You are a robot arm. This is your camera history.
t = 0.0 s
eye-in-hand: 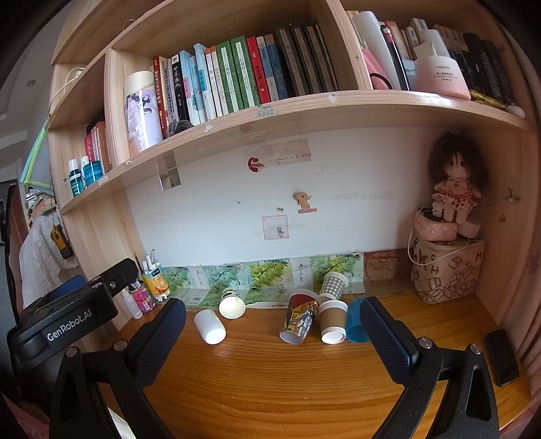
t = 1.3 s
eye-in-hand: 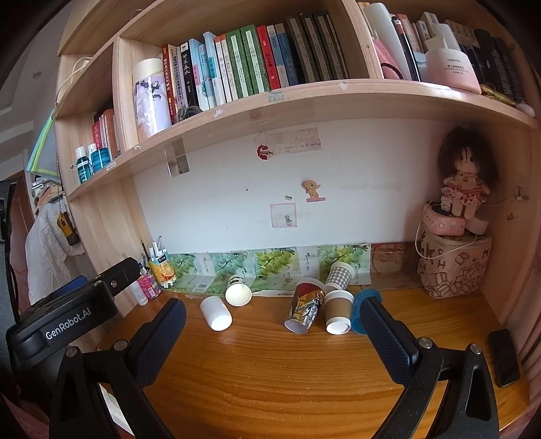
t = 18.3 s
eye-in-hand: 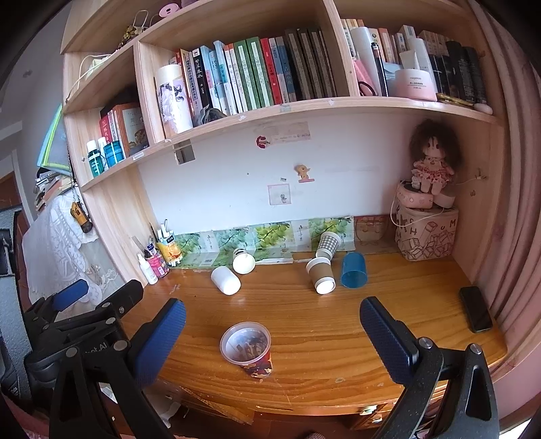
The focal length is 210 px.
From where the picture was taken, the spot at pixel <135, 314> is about fifty-seven centimetres away.
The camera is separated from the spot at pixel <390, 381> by twenty-eight centimetres.
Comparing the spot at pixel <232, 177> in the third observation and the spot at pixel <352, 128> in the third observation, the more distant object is the spot at pixel <232, 177> in the third observation.
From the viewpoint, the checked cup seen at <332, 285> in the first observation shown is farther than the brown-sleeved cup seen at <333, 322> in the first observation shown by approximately eleven centimetres.
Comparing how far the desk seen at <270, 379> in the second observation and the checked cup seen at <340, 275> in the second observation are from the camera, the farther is the checked cup.
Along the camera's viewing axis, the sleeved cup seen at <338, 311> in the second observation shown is forty-one centimetres out.
